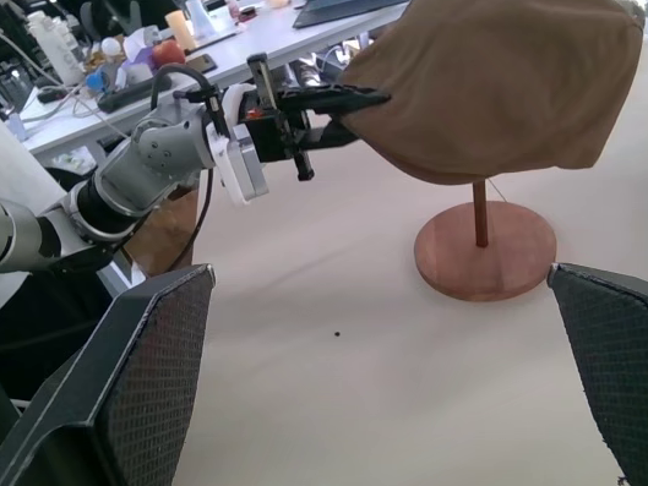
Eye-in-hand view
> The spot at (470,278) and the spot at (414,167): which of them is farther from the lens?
the spot at (470,278)
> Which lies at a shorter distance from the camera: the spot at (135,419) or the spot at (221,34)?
the spot at (135,419)
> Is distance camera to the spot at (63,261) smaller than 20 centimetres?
nope
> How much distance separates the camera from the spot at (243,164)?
36.4 centimetres
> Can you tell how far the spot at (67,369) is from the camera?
6.2 centimetres
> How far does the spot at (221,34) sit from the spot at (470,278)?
126.1 centimetres
